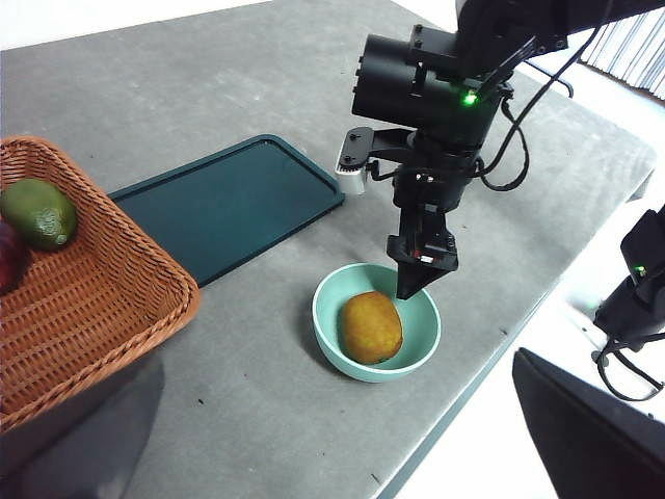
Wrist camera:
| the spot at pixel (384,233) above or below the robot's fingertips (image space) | Above |
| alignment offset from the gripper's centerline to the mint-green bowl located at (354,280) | 13 millimetres right, 123 millimetres down |
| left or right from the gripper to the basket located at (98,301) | Left |
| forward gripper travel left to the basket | 286 millimetres |
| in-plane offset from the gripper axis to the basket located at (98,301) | 223 millimetres left, 126 millimetres down |
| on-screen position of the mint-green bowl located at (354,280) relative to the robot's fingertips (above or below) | Above |
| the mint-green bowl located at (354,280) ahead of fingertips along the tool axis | 328 millimetres |
